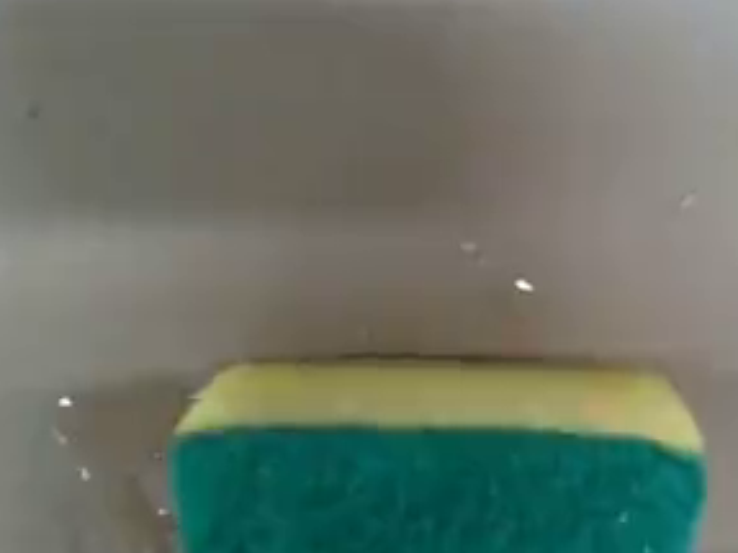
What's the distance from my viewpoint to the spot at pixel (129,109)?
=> 14.2 cm.
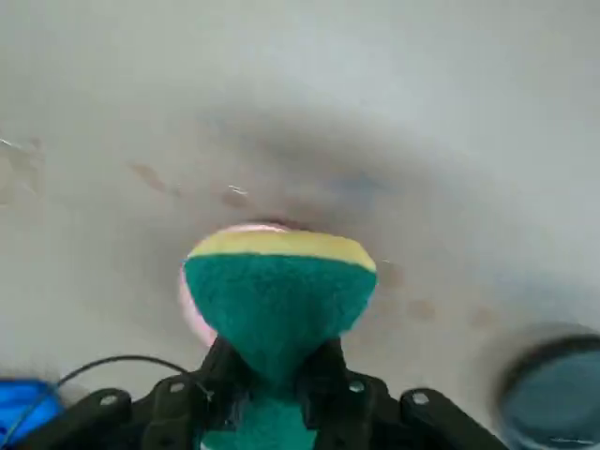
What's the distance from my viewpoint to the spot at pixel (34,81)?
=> 31.5 cm.
